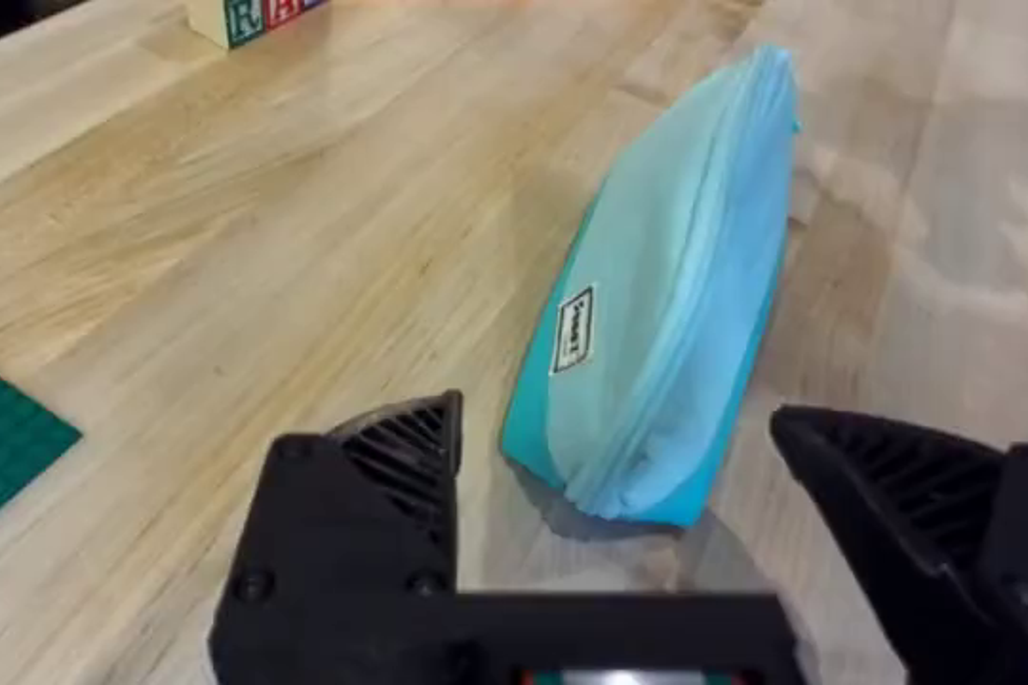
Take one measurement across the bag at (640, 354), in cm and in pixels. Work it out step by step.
Real size ≈ 19.0 cm
Edge pixels: (582, 537), (733, 64)
Size in the image = √((733 - 582)² + (537 - 64)²) = 497 px
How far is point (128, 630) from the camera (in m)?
0.207
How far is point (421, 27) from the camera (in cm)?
42.9
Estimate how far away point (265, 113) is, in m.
0.357
